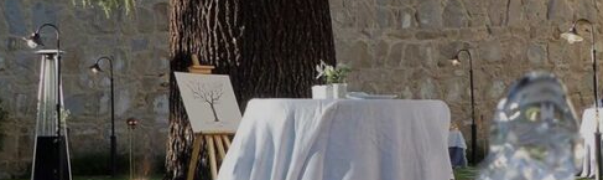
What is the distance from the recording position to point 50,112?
12.1 m

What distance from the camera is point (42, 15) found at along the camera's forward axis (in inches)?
605

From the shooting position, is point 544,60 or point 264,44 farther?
point 544,60

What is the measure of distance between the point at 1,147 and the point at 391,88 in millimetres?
4563

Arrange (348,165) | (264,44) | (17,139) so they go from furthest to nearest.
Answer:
1. (17,139)
2. (264,44)
3. (348,165)

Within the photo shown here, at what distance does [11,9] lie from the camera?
1531 centimetres

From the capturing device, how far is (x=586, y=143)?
40.6 ft

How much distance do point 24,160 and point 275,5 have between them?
9.80 metres

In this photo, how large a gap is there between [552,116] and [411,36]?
46.8 feet

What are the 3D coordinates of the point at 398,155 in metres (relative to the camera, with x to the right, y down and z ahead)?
(0.30, 0.20, 4.13)

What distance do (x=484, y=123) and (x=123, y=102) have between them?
4.26 m

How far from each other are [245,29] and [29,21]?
9.62 metres

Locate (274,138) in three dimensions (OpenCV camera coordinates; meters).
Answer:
(-0.09, 0.15, 4.22)

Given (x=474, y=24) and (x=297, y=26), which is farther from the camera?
(x=474, y=24)

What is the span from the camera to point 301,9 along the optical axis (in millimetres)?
6210

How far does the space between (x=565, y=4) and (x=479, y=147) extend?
199cm

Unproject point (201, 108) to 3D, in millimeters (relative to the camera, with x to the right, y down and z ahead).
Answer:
(-408, 76, 5475)

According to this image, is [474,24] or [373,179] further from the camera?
[474,24]

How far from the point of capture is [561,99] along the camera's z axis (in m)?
1.66

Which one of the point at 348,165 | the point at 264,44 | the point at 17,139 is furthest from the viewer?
the point at 17,139

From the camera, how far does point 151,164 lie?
15.3 metres

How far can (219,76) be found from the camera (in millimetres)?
5601

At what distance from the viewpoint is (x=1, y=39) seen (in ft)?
50.2
